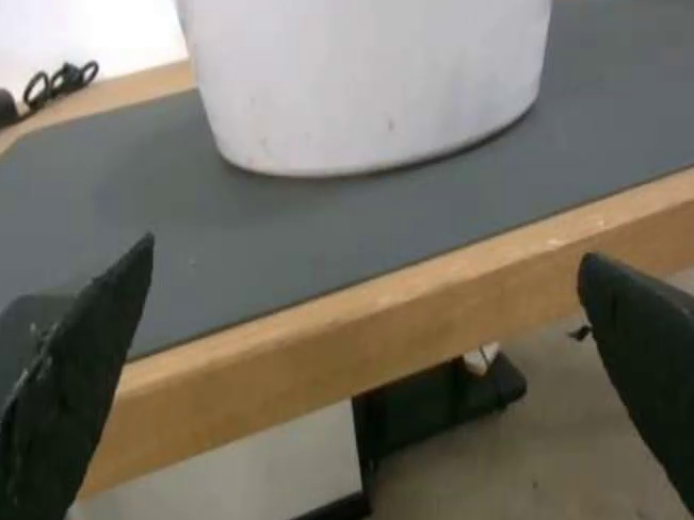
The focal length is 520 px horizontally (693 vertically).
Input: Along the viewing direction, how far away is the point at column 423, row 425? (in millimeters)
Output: That's 1227 mm.
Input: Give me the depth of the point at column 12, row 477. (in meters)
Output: Maybe 0.072 m.
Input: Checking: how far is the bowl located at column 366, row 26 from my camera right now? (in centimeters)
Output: 22.2 cm from the camera.
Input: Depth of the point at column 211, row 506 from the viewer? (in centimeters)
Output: Close to 102.3 cm.
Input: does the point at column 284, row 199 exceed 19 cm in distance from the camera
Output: Yes
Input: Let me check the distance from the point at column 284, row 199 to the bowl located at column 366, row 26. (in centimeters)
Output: I'd say 7.4 cm.
